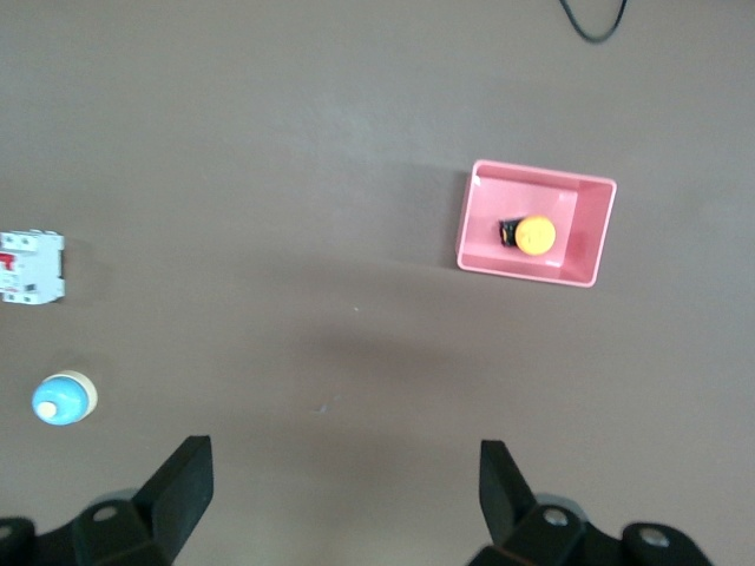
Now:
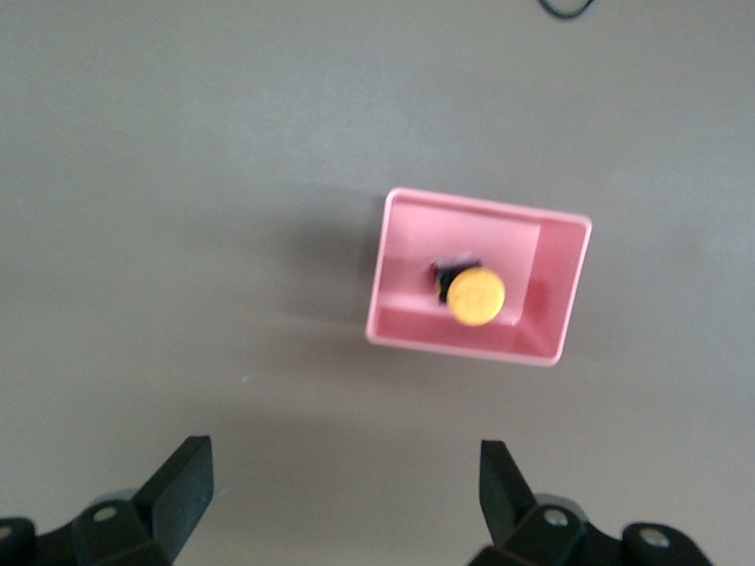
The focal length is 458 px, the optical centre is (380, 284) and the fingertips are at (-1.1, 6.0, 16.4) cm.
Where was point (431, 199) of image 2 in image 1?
[504, 168]
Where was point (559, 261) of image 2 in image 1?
[593, 214]
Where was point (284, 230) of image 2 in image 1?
[390, 196]
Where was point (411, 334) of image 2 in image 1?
[487, 265]
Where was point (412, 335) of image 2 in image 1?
[488, 266]
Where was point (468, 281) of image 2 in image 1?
[530, 223]
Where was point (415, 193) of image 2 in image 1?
[493, 164]
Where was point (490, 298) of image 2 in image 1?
[545, 235]
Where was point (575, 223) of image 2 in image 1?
[604, 183]
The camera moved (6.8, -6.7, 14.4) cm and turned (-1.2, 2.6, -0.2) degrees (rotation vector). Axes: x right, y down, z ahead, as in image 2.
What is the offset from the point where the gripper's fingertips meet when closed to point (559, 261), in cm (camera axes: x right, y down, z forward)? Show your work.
In image 1: (593, 214)
Lens distortion: small
Corrected for the turn = (593, 214) rotated by (1.2, -2.6, 0.2) degrees = (569, 206)
Disparity in y = 206 - 261 = -55 px
Pixels from centre = 206 - 284 = -78 px
Depth = (focal length * move down - pixels from centre * move ahead) / disparity = (458 * (-6.7) - (-78) * 14.4) / (-55) = (-3068.6 - (-1123.2)) / (-55) = -1945.4 / (-55) = 35.4 cm
Right of the camera = (x - centre x) * depth / focal length = (559 - 380) * 35.4 / 458 = 13.8 cm
Down from the camera = (y - centre y) * depth / focal length = (261 - 284) * 35.4 / 458 = -1.8 cm
From the fingertips = (right, down, depth) - fingertips = (13.8, -1.8, 35.4) - (-1.1, 6.0, 16.4) = (14.9, -7.8, 19.0) cm
Between the fingers? no
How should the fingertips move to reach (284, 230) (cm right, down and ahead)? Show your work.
In image 1: (390, 196)
Lens distortion: small
Corrected for the turn = (390, 196) rotated by (1.2, -2.6, 0.2) degrees = (370, 186)
Disparity in x = 370 - 284 = 86 px
Pixels from centre = 370 - 380 = -10 px
Depth = (focal length * move right - pixels from centre * move ahead) / disparity = (458 * 6.8 - (-10) * 14.4) / 86 = (3114.4 - (-144)) / 86 = 3258.4 / 86 = 37.9 cm
Right of the camera = (x - centre x) * depth / focal length = (284 - 380) * 37.9 / 458 = -7.9 cm
Down from the camera = (y - centre y) * depth / focal length = (230 - 284) * 37.9 / 458 = -4.5 cm
From the fingertips = (right, down, depth) - fingertips = (-7.9, -4.5, 37.9) - (-1.1, 6.0, 16.4) = (-6.8, -10.5, 21.5) cm
Between the fingers? no
